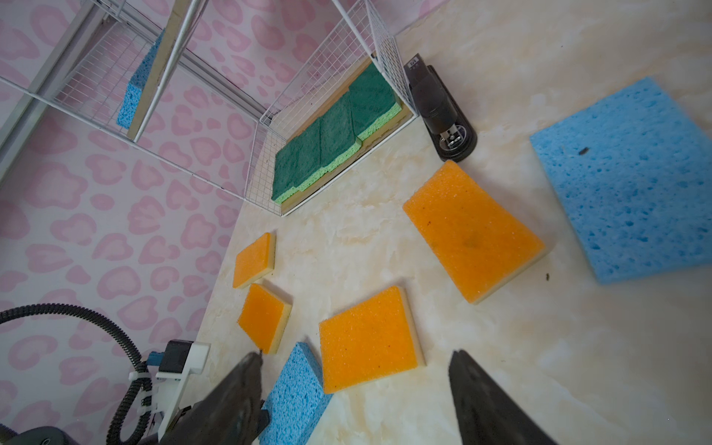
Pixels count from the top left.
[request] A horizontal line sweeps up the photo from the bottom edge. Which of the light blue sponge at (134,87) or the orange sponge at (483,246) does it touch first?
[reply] The orange sponge.
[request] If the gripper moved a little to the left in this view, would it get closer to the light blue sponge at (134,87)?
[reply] Yes.
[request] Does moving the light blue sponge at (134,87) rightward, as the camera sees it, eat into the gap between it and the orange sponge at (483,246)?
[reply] Yes.
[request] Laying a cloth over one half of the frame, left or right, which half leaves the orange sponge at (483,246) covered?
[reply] Right.
